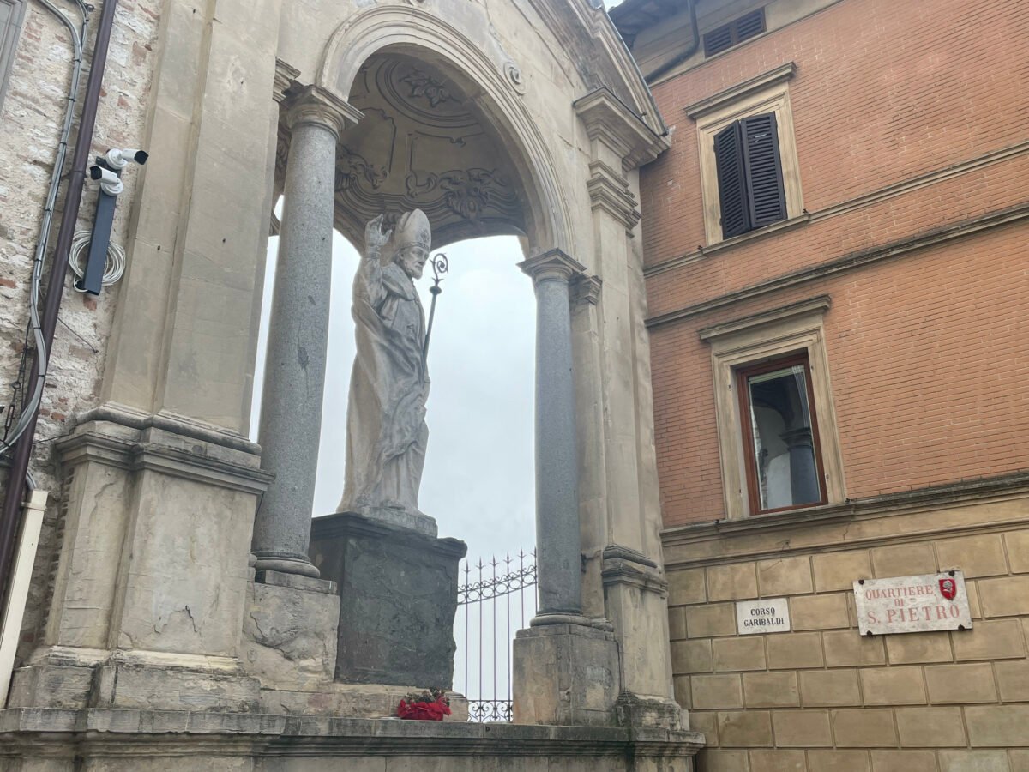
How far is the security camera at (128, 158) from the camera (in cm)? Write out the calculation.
Opposite edges: (103, 158), (148, 158)
Real span ≈ 28.3 cm
Span in pixels = 148 − 103 = 45 px
Focal length ≈ 940 px
Depth = focal length × real span / span in pixels = 940 × 28.3 / 45 = 591.2 cm
